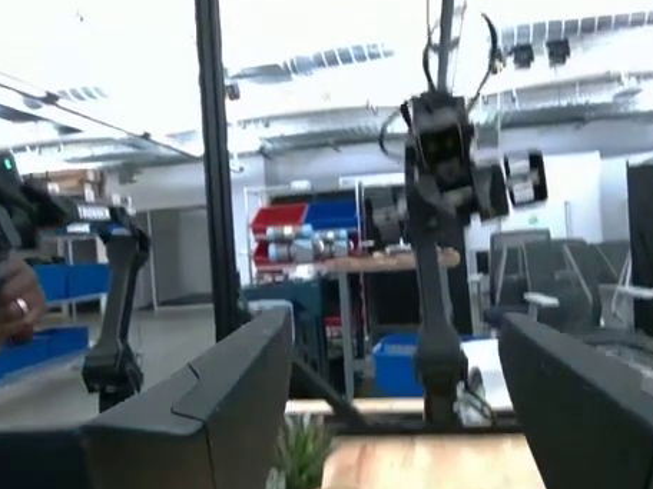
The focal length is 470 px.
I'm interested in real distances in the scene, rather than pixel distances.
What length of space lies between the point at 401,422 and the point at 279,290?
1983 mm

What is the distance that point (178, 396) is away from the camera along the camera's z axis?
0.213ft

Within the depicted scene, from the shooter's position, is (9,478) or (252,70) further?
(252,70)

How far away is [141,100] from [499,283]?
4161mm

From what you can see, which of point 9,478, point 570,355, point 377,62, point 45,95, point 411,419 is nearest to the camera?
point 9,478

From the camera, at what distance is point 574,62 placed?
14.435 feet

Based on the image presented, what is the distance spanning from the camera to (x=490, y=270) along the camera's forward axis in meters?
3.760

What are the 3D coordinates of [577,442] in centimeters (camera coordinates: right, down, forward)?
(4.2, 3.3, 7.4)

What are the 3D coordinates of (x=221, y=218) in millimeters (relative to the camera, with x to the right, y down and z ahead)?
(-183, -46, 829)

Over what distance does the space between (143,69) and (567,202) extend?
14.596 feet

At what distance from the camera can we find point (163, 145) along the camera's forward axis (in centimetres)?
560.7

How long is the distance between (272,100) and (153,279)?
2.592m

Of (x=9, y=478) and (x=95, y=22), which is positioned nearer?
(x=9, y=478)

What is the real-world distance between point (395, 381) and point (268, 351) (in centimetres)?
219.1

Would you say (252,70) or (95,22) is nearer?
(95,22)

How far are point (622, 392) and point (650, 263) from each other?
4925 millimetres

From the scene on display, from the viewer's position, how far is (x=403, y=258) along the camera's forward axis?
8.214 feet

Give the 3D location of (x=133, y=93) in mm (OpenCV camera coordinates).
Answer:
(-2001, -1576, 4994)

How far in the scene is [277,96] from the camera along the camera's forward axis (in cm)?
503.7

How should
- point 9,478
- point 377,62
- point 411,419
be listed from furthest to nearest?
1. point 377,62
2. point 411,419
3. point 9,478

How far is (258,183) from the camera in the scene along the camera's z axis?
17.208ft

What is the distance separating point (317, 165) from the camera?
17.265 ft

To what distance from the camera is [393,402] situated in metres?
0.905
